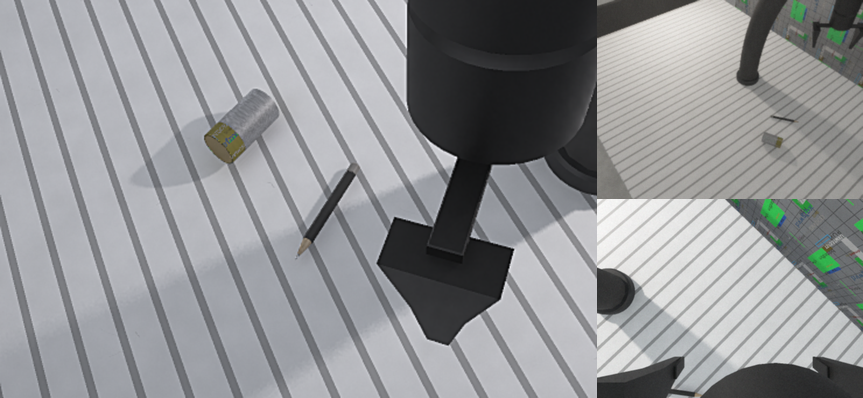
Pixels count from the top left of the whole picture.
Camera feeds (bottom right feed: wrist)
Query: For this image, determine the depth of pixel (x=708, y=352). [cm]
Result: 37cm
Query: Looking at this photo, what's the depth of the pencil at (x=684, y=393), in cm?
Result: 35cm
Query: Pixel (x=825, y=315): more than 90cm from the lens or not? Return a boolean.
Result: False
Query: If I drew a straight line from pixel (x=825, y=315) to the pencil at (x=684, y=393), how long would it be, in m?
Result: 0.32m
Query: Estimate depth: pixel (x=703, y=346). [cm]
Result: 37cm
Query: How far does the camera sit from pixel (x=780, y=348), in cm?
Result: 37cm
